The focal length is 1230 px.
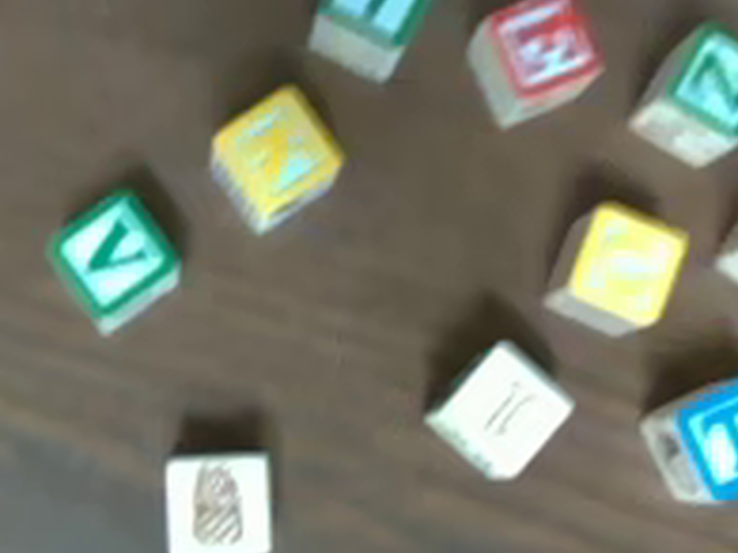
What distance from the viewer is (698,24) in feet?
1.458

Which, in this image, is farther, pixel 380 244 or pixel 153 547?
pixel 380 244

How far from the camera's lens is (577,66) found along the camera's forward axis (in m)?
0.404

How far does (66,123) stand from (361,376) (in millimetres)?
130

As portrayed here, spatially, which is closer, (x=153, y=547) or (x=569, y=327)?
(x=153, y=547)

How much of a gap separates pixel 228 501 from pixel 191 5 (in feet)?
0.558

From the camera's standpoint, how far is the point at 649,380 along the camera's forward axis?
1.381ft

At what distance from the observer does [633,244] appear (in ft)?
1.298

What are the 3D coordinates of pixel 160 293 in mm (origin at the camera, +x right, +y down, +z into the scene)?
(-67, 6, 389)

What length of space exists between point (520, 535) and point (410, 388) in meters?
0.060

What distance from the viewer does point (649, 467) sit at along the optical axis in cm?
41.6

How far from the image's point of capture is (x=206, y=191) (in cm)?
41.0

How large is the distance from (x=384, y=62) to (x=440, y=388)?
0.108 meters

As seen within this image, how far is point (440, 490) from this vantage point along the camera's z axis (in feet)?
1.328

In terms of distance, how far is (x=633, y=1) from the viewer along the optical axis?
44.3cm

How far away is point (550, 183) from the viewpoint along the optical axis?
42.7cm

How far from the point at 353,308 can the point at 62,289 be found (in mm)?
96

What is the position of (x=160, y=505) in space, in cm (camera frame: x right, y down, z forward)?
(-6.8, 7.4, 39.1)

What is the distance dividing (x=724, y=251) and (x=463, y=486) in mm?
117

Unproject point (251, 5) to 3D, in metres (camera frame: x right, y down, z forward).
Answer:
(-0.041, -0.092, 0.423)
